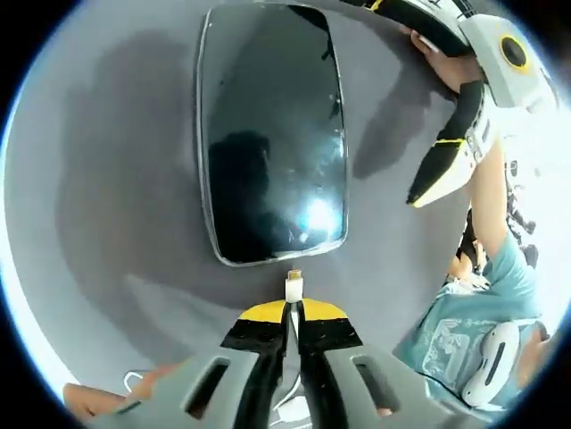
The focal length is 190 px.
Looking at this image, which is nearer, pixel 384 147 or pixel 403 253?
pixel 384 147

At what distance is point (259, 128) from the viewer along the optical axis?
0.07m

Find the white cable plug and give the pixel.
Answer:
(293,287)

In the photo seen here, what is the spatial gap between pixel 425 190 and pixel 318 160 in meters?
0.06

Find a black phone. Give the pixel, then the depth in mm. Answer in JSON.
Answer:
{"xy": [268, 134], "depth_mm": 77}

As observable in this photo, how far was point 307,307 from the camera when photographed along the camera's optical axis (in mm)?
91

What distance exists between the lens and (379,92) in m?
0.09

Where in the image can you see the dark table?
(115, 179)

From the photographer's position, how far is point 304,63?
7.2cm

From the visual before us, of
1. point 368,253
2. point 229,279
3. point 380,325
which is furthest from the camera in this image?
point 380,325

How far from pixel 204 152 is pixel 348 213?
77 millimetres

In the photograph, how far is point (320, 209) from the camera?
94mm

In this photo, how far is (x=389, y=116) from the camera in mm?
92

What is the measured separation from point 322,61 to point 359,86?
0.98 inches

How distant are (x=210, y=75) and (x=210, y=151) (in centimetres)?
3.7

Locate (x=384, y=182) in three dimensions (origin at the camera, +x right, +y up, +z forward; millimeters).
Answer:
(56, 19, 100)

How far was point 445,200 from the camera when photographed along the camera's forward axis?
12.7 cm

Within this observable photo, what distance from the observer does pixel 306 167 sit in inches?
3.39

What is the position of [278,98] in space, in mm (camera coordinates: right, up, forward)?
(-5, 53, 74)

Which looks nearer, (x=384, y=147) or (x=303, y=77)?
(x=303, y=77)
